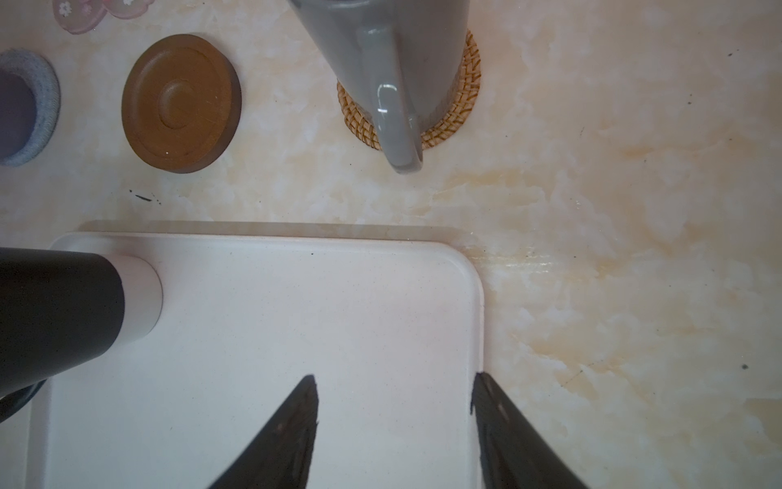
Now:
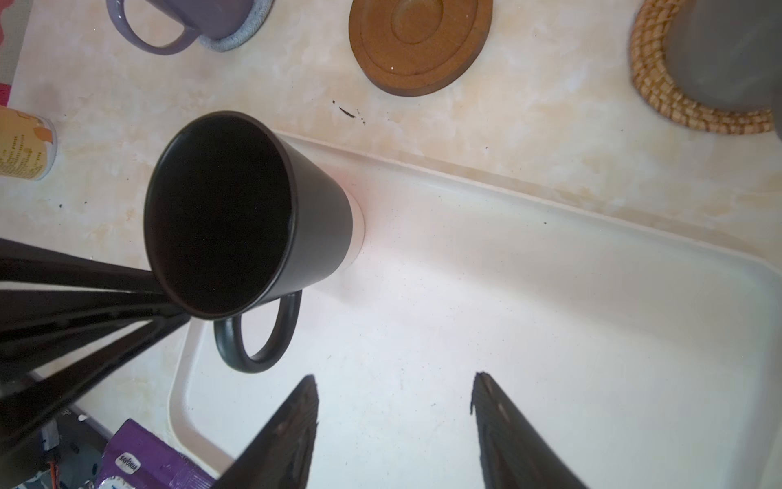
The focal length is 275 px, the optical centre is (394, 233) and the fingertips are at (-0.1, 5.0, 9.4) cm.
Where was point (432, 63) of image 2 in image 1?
[197, 142]
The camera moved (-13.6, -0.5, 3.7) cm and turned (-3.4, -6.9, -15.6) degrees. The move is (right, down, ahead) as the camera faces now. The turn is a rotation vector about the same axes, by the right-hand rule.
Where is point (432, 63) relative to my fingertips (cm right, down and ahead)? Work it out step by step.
Same point in image 1: (197, 142)
Lens distortion: small
With the camera's turn undone = (197, 142) rotated by (3.4, 6.9, 15.6) degrees = (270, 87)
Parallax in x = 270 − 432 = -162 px
Pixels from centre = 270 − 394 = -124 px
Depth = (focal length × move right − pixels from centre × move ahead) / parallax = (275 × (-13.6) − (-124) × 3.7) / (-162) = (-3740 − (-458.8)) / (-162) = -3281.2 / (-162) = 20.3 cm
Right of the camera ≈ 2.8 cm
Down from the camera ≈ -11.8 cm
From the fingertips = (right, down, depth) − fingertips = (2.8, -11.8, 20.3) − (-0.1, 5.0, 9.4) = (2.9, -16.8, 10.9) cm
Between the fingers? no
